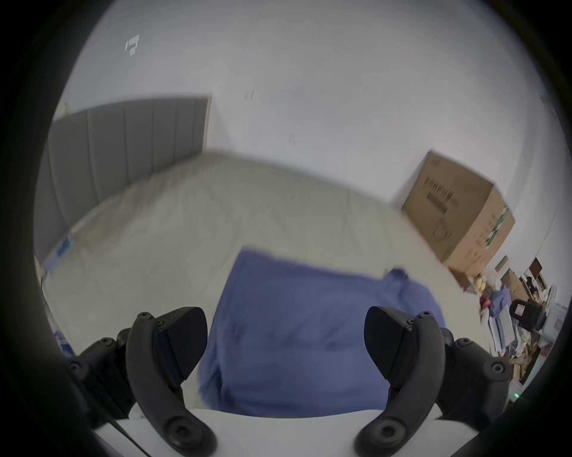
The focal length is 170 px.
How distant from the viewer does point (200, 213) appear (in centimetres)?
45.1

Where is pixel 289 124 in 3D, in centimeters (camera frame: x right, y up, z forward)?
(1.9, 62.9, 89.0)

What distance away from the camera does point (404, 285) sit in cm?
40.2

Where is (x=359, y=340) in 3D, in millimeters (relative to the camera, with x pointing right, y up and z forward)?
(145, -222, 267)

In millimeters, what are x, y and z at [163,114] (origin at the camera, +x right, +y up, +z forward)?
(-549, 512, 506)

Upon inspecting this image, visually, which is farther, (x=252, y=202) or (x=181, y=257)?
(x=252, y=202)

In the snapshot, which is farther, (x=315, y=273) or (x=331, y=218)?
(x=331, y=218)

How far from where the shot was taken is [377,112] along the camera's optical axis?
0.758 meters

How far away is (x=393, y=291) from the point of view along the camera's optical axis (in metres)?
0.389

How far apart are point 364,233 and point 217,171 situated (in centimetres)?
68.1

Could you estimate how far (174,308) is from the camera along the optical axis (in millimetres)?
236

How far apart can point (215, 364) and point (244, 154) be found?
1090 mm

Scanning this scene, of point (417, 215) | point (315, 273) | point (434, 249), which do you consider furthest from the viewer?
point (417, 215)

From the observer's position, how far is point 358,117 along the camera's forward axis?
2.636 ft

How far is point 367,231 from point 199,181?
69.0cm

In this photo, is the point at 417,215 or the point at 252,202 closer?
the point at 252,202

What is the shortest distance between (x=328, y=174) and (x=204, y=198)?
0.808m

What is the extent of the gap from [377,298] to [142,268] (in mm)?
548

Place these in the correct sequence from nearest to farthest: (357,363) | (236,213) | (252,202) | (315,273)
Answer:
(357,363) → (315,273) → (236,213) → (252,202)

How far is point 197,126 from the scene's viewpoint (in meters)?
0.798

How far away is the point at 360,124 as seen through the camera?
824 mm

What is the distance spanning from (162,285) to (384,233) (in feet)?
2.518

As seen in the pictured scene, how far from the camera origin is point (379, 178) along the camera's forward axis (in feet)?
3.309
